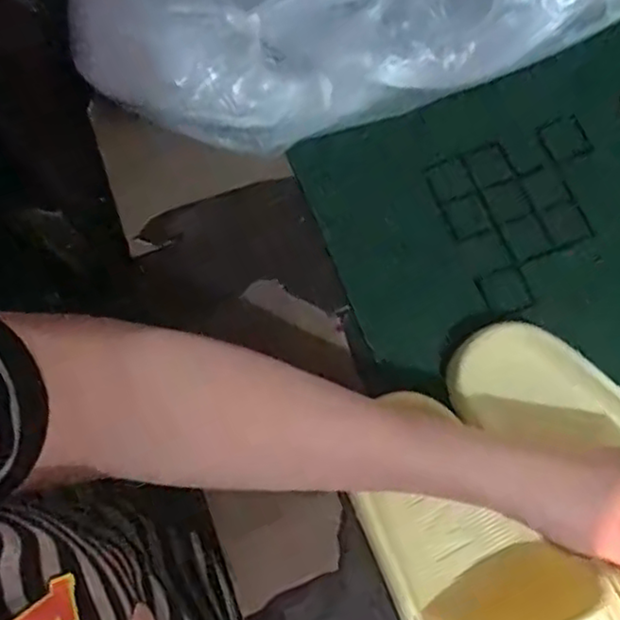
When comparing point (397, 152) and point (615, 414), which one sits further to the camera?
point (397, 152)

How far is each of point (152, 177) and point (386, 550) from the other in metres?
0.291

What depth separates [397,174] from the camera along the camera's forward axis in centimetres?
49.5

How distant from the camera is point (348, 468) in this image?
0.363 meters

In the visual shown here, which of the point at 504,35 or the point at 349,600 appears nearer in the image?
the point at 349,600

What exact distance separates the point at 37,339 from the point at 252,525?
7.35 inches

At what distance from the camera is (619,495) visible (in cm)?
35.9

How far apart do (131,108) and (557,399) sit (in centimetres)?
34.0

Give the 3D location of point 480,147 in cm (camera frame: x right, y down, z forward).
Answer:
(12.0, -11.5, 50.2)

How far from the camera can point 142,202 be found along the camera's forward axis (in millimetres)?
487

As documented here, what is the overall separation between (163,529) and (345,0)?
348mm

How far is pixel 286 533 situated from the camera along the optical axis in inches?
16.46

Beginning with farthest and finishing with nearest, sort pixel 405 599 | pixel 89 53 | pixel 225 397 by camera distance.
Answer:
pixel 89 53 > pixel 405 599 > pixel 225 397

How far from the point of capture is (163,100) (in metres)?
0.470

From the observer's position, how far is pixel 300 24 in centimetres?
44.8

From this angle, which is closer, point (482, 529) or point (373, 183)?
point (482, 529)

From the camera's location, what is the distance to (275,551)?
1.370 ft

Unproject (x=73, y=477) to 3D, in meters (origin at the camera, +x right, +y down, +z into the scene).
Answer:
(-0.120, 0.084, 0.344)

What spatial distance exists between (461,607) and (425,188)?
271mm

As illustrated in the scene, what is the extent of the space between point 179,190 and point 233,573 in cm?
25.9

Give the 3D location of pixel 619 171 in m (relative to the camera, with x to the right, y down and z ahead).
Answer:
(0.215, -0.097, 0.499)

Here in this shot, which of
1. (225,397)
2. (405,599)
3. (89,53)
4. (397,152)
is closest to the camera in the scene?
(225,397)

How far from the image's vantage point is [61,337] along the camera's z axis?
303mm
